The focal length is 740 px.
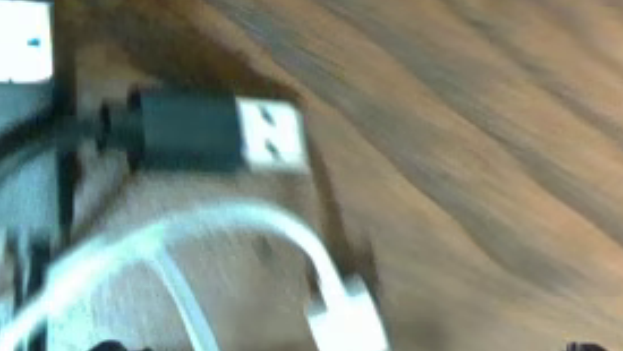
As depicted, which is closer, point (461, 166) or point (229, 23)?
point (229, 23)

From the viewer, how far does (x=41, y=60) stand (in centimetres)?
12.0

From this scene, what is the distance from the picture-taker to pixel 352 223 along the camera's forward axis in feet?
0.495

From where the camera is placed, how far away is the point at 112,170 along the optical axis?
0.133m

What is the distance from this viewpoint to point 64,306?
0.141 metres

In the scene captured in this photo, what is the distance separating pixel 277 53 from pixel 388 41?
0.069ft

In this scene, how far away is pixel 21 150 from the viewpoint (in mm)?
123

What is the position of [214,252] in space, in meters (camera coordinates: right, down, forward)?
(-0.019, 0.015, 0.146)

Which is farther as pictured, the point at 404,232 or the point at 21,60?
the point at 404,232

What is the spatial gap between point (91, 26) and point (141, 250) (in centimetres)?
4.3

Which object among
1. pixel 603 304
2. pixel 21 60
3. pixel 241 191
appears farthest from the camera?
pixel 603 304

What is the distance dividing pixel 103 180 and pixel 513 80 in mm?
81

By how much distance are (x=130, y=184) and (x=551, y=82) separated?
86 mm

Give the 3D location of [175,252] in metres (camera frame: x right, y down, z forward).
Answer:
(-0.026, 0.014, 0.143)

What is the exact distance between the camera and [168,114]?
125mm

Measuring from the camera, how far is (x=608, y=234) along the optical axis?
0.171 metres

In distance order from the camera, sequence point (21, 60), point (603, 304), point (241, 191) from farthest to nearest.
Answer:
point (603, 304)
point (241, 191)
point (21, 60)

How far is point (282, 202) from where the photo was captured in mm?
145

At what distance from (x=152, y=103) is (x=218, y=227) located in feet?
0.100

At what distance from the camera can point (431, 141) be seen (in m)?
0.147

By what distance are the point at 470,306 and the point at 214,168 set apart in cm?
7.2

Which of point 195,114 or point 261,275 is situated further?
point 261,275

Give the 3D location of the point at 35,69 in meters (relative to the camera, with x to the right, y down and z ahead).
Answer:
(-0.044, -0.017, 0.120)
